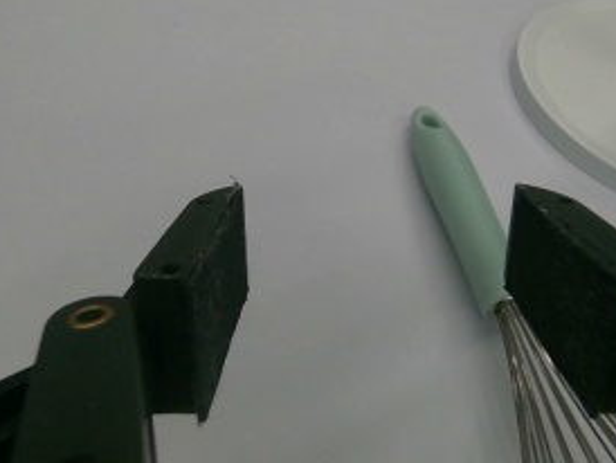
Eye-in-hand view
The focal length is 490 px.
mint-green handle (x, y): (459,207)
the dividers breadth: not in the image
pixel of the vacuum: not visible
